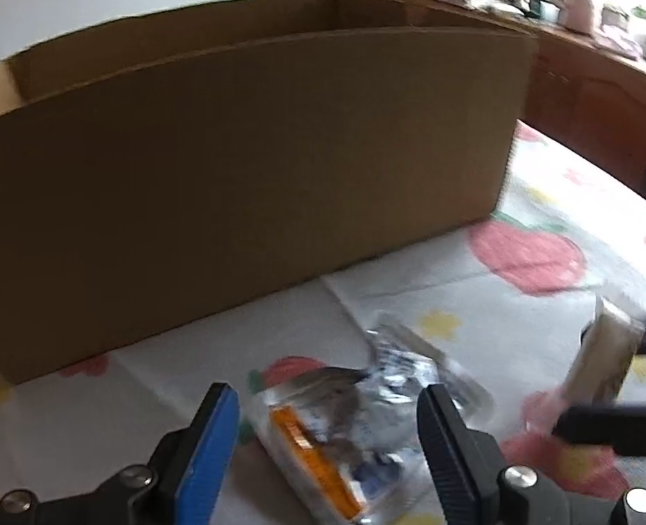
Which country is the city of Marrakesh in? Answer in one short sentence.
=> Marrakesh is in Morocco.
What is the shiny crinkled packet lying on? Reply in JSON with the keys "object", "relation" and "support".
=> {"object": "shiny crinkled packet", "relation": "on", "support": "patterned cloth"}
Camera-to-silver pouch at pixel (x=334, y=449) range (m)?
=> 0.133
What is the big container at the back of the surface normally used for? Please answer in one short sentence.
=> It is normally used for storing or shipping things.
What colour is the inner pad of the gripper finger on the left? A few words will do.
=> Bright blue.
